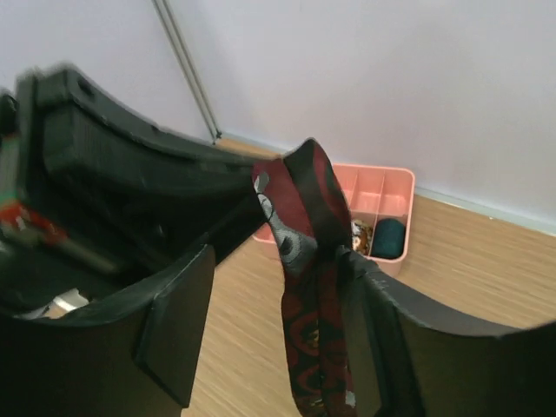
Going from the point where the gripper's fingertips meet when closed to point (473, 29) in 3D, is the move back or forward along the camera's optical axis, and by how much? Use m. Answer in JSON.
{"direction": "forward", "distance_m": 0.364}

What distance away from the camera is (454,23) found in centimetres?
52.0

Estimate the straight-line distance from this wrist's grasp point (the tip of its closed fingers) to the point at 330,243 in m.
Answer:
0.025

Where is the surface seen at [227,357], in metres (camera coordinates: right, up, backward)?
(-0.098, -0.279, -0.633)

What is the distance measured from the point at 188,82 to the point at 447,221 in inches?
30.49

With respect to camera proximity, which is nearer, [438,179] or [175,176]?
[175,176]

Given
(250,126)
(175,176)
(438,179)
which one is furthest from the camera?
(250,126)

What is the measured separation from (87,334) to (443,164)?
0.776 meters

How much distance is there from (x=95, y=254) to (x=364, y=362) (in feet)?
0.316

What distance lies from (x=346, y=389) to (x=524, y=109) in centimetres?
59.3

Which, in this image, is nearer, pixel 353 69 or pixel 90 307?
pixel 90 307

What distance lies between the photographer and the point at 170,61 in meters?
0.906

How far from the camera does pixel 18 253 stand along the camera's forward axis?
0.115 meters

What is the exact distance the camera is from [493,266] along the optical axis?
0.636 meters

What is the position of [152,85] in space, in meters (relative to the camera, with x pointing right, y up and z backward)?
(-0.333, 0.321, -0.886)

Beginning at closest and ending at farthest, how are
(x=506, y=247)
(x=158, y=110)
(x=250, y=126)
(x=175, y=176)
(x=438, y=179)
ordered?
1. (x=175, y=176)
2. (x=506, y=247)
3. (x=438, y=179)
4. (x=158, y=110)
5. (x=250, y=126)

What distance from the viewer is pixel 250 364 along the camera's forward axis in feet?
2.022

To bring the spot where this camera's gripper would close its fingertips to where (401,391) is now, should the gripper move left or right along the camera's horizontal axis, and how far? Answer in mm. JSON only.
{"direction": "right", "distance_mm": 29}

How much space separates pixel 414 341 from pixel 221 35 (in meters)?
0.877

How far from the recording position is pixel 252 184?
15.2 cm

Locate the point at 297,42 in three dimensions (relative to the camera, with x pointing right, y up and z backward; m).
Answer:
(0.038, 0.345, -0.702)

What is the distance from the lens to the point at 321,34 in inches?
26.00

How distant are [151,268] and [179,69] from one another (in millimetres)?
924

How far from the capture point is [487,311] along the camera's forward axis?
58.9 cm

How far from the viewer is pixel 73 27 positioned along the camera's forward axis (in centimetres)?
69.4

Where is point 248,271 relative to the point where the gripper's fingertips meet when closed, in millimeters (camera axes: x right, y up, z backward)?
(-64, -120, -593)
